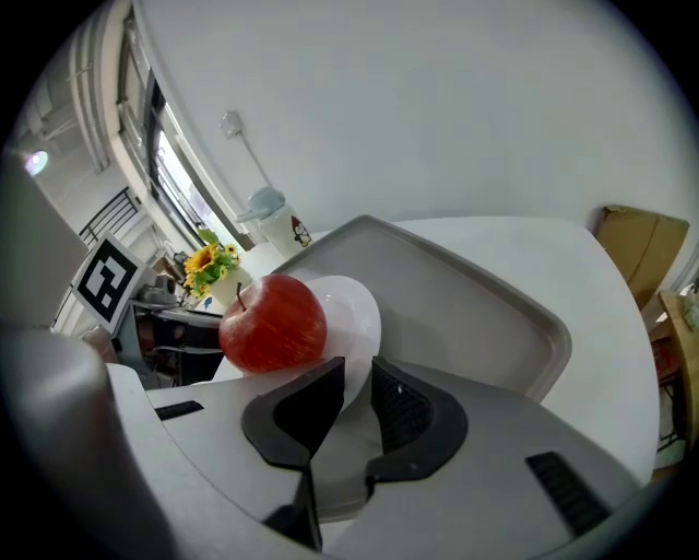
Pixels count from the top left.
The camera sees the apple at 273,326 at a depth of 0.109m.
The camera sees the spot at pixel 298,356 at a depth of 0.114m.
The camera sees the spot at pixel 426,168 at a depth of 0.345m.
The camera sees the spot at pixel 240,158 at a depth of 0.503m.
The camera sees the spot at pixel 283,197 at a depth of 0.308m.
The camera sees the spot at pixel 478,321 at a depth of 0.123m.
